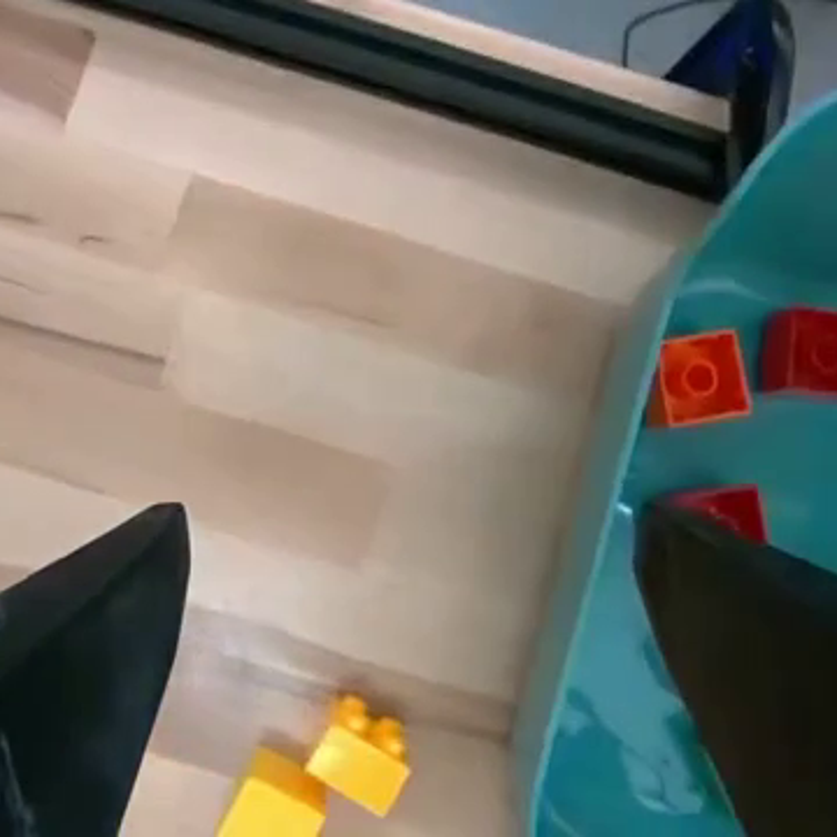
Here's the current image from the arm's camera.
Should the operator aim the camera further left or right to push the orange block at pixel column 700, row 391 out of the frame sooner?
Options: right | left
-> left
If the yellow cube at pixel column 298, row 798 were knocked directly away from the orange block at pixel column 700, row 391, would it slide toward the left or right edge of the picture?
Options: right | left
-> left
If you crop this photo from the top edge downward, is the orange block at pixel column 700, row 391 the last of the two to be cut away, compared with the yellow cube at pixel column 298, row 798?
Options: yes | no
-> no
